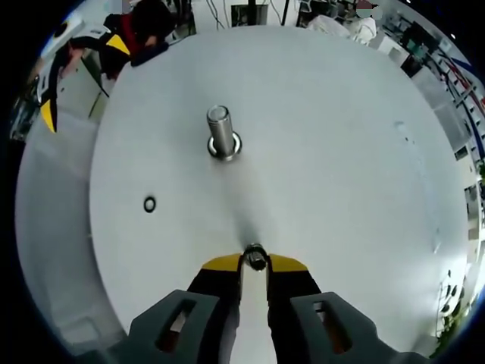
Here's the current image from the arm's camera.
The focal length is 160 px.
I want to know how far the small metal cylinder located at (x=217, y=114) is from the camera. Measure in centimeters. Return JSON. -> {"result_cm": 11.3}
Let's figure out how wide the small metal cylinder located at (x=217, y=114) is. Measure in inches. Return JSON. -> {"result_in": 0.7}
